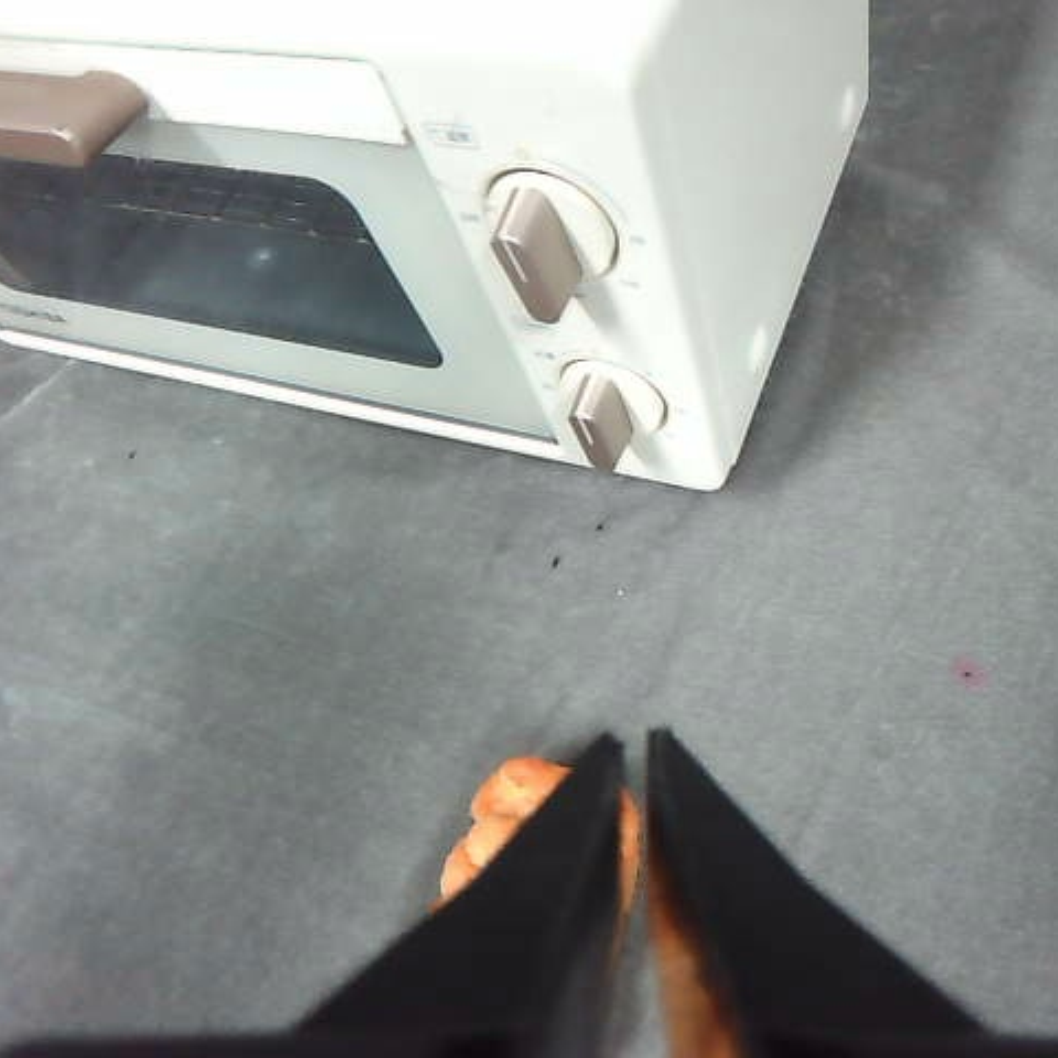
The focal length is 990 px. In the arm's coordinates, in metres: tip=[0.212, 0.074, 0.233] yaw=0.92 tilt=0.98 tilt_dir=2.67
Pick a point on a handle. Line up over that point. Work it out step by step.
Handle: pixel (51, 120)
Spot straight below the gripper: (802, 1017)
Error right in the image ~ -0.157 m
Error up in the image ~ 0.187 m
Image right, in the arm's axes = (cos(yaw), sin(yaw)) = (cos(0.92), sin(0.92)) = (0.606, 0.796)
Image up, in the arm's axes = (-sin(yaw), cos(yaw)) = (-0.796, 0.606)
Move = error right * image right + error up * image up = -0.157 * (0.606, 0.796) + 0.187 * (-0.796, 0.606) = (-0.244, -0.012) m
Goal = tip + move = (0.212, 0.074) + (-0.244, -0.012) = (-0.032, 0.062) m
Distance to move = sqrt((-0.244)**2 + (-0.012)**2) = 0.244 m
Lined up to begin with (within 0.02 m)? 0.244 >= 0.02, so no
